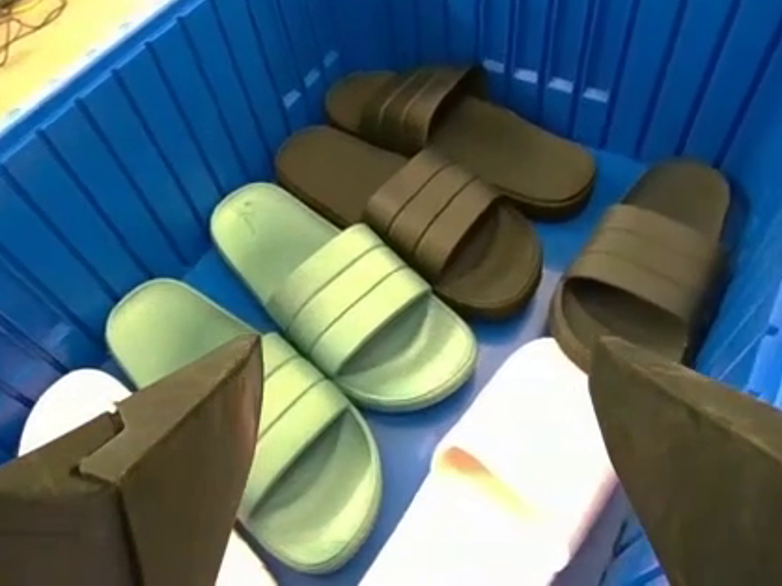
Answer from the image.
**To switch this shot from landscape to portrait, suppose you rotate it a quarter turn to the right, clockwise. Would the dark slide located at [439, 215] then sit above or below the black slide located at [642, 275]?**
above

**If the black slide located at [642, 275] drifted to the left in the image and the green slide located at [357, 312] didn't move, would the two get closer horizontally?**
yes

